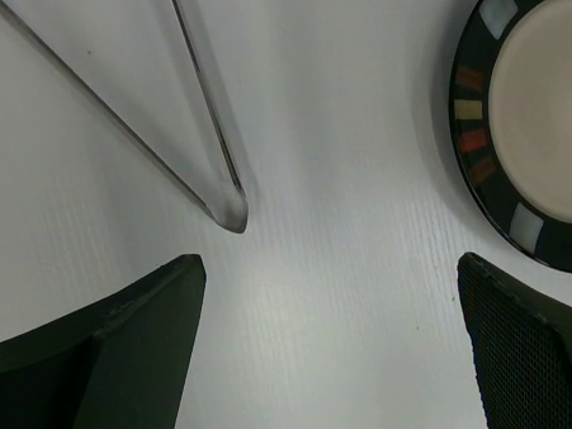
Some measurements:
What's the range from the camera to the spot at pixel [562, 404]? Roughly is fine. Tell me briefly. That's 79 mm.
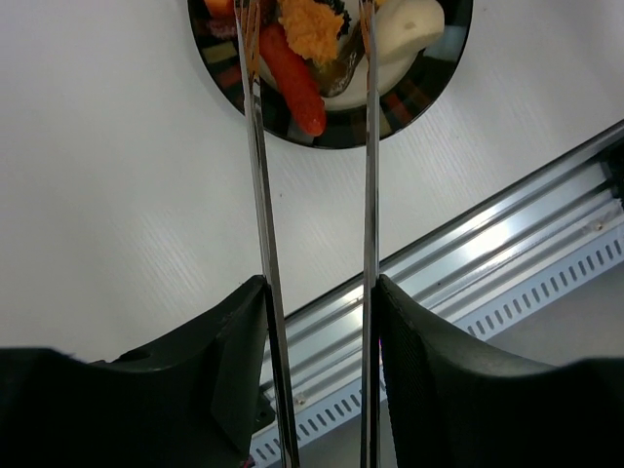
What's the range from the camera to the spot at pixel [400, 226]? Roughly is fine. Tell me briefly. That's 370 mm.
